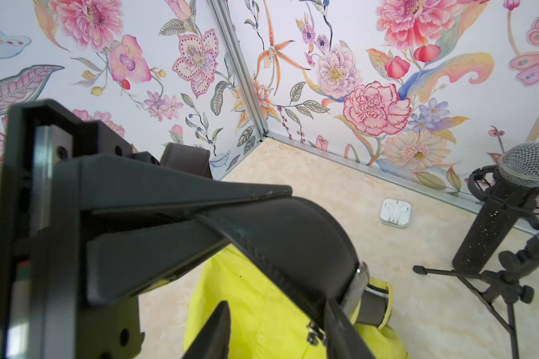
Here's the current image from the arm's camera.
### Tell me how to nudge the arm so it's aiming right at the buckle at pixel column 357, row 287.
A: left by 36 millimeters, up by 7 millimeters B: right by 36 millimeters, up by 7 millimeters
B

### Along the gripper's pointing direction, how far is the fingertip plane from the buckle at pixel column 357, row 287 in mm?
8 millimeters

